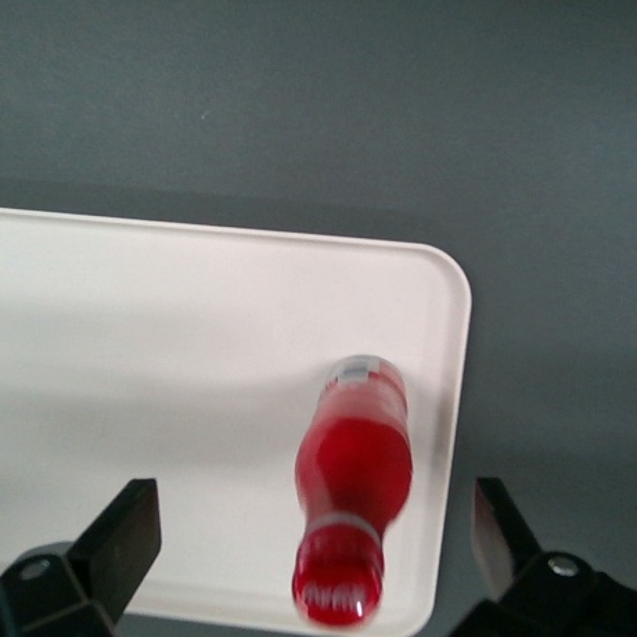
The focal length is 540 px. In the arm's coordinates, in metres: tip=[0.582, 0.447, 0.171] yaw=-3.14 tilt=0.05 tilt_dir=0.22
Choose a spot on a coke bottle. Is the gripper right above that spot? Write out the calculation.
Coke bottle: pixel (352, 504)
Going straight down, the gripper lands at: (344, 349)
Gap right in the image ≈ 0.011 m
Gap up in the image ≈ -0.026 m
Image right, in the arm's axes = (cos(yaw), sin(yaw)) = (cos(-3.14), sin(-3.14)) = (-1.000, -0.002)
Image up, in the arm's axes = (-sin(yaw), cos(yaw)) = (0.002, -1.000)
Move = gap right × image right + gap up × image up = 0.011 × (-1.000, -0.002) + (-0.026) × (0.002, -1.000) = (-0.011, 0.026) m
Goal = tip + move = (0.582, 0.447) + (-0.011, 0.026) = (0.571, 0.473) m
Length of the move = √((-0.011)² + 0.026²) = 0.028 m
Lined up (within 0.02 m)? 0.028 ≥ 0.02, so no
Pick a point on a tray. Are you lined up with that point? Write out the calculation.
Tray: pixel (104, 389)
Going straight down, the gripper lands at: (344, 349)
Gap right in the image ≈ -0.158 m
Gap up in the image ≈ -0.027 m
Image right, in the arm's axes = (cos(yaw), sin(yaw)) = (cos(-3.14), sin(-3.14)) = (-1.000, -0.002)
Image up, in the arm's axes = (-sin(yaw), cos(yaw)) = (0.002, -1.000)
Move = gap right × image right + gap up × image up = -0.158 × (-1.000, -0.002) + (-0.027) × (0.002, -1.000) = (0.158, 0.027) m
Goal = tip + move = (0.582, 0.447) + (0.158, 0.027) = (0.740, 0.474) m
Length of the move = √(0.158² + 0.027²) = 0.160 m
Lined up (within 0.02 m)? 0.160 ≥ 0.02, so no
